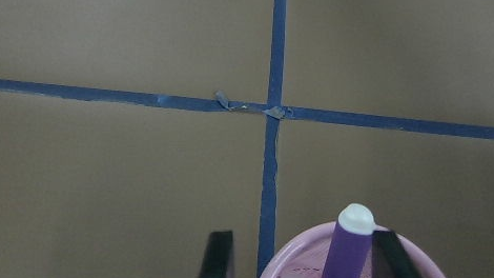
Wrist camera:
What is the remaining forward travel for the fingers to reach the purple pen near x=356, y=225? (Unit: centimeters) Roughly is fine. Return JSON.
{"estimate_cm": 3}
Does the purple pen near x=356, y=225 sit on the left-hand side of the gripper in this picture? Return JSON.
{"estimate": false}
